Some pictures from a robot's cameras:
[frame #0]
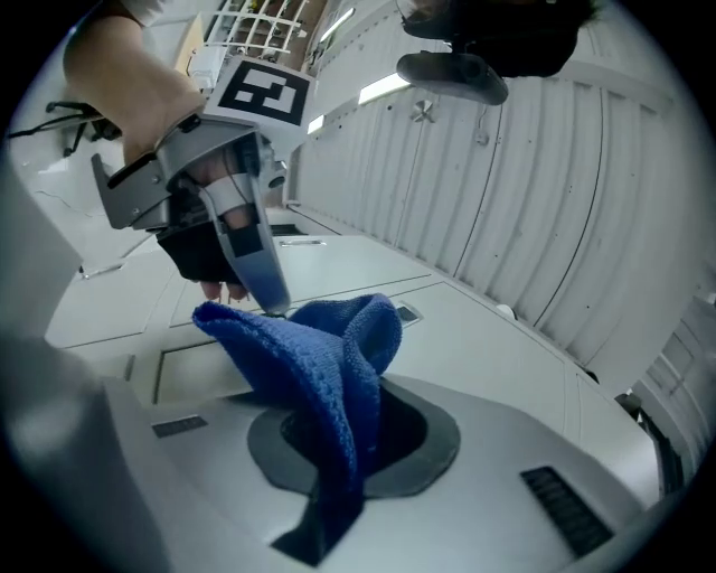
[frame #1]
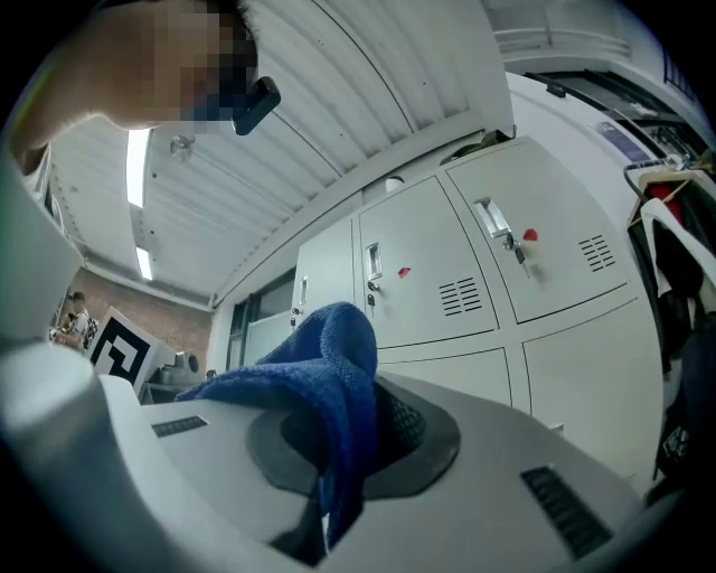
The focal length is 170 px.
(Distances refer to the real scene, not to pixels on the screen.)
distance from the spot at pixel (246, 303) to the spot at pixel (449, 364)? 12.1 feet
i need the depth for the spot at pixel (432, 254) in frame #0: 4.8 feet
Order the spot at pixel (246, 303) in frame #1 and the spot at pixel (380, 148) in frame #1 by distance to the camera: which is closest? the spot at pixel (380, 148) in frame #1
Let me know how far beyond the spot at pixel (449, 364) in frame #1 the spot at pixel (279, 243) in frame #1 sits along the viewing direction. 5.4 feet
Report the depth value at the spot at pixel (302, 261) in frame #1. 2.1 feet
